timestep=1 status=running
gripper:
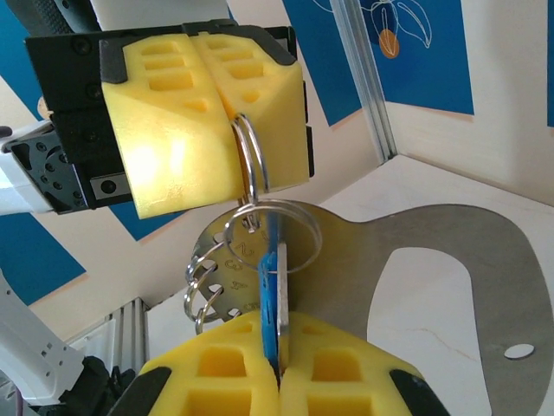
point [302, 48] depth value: 733 mm
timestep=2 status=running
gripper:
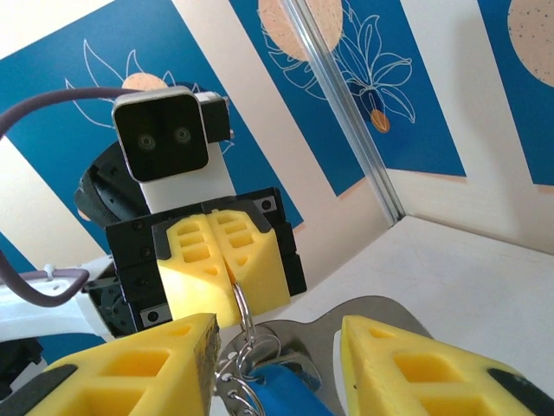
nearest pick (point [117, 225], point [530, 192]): point [117, 225]
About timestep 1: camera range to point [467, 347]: 418 mm
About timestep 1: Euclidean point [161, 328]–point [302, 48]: 660 mm
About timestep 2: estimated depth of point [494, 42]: 452 mm
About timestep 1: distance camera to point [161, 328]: 687 mm
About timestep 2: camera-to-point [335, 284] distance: 798 mm
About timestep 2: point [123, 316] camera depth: 276 mm
